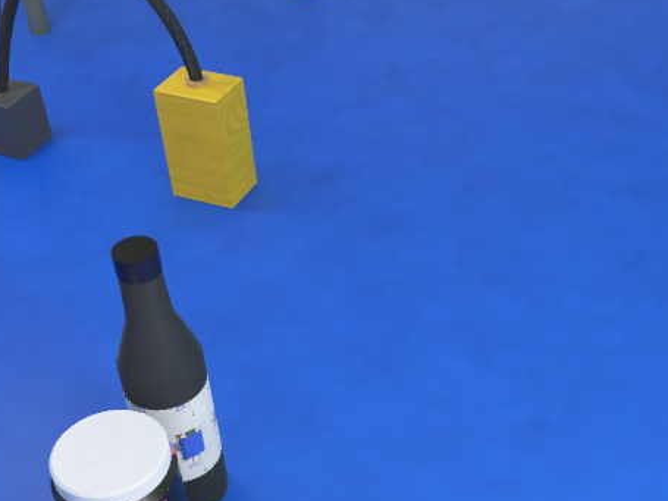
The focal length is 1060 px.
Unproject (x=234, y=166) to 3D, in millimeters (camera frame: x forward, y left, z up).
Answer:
(1104, 103, 86)

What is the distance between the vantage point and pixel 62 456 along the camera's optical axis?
2.206 feet

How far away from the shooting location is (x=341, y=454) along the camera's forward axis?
835mm

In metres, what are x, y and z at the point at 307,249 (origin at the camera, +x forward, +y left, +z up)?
(1.057, 0.026, 0.001)

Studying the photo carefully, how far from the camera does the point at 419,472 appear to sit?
815mm

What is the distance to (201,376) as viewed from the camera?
0.737 meters

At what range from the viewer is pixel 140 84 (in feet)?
4.456

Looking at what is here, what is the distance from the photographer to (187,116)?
3.518 ft

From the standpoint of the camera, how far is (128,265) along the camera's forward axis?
2.198 ft

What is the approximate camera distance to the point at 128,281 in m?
0.679

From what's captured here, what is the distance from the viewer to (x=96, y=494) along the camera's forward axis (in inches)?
25.40
